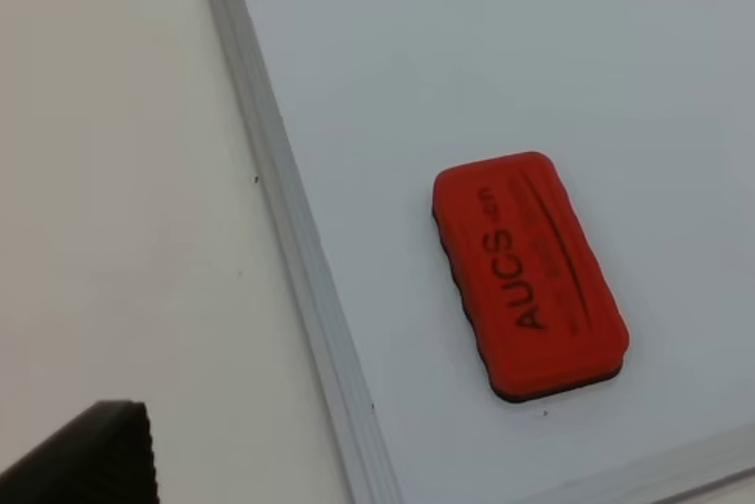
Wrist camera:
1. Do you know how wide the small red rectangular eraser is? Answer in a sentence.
A grasp on the small red rectangular eraser requires a jaw opening of about 5.1 centimeters.
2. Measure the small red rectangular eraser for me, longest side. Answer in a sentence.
The estimated length of the small red rectangular eraser is 9.4 centimeters.
